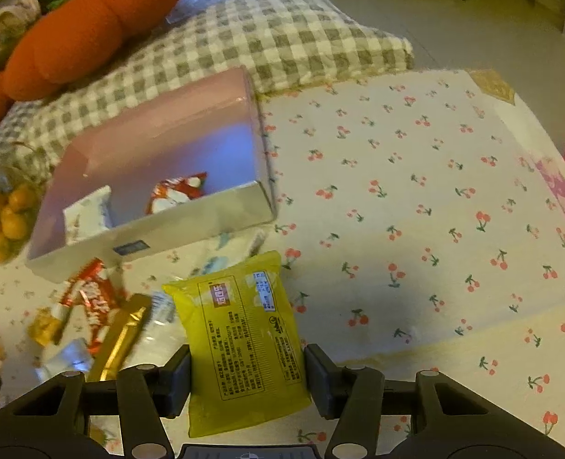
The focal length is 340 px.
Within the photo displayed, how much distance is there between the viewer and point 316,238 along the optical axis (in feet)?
0.852

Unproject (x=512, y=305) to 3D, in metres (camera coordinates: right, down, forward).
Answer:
(0.160, 0.047, 0.193)

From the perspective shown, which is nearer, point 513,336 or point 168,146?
point 513,336

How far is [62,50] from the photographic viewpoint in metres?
0.341

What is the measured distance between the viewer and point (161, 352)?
0.211 meters

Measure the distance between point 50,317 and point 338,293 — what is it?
0.262m

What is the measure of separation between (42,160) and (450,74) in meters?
0.563

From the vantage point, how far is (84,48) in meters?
0.350

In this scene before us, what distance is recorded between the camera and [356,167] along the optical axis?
293 millimetres

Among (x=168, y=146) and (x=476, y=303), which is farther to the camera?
(x=168, y=146)

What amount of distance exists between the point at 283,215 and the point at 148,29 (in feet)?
1.249

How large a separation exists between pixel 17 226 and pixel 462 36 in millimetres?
1481

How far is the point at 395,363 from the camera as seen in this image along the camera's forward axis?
0.638 feet

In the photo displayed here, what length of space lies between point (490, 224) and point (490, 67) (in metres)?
1.051

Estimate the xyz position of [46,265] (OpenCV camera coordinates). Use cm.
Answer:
(-23.2, 2.9, 27.8)

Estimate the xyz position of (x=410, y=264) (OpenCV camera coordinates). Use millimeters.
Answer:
(91, 23, 230)

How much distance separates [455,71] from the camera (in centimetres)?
34.7

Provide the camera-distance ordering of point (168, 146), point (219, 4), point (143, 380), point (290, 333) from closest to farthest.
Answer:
point (143, 380), point (290, 333), point (168, 146), point (219, 4)

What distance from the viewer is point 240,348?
12.3cm

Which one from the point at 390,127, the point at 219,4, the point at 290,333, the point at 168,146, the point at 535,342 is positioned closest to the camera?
the point at 290,333

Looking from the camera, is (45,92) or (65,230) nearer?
(65,230)

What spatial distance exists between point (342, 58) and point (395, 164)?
17.2cm

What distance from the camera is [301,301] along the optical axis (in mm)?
233
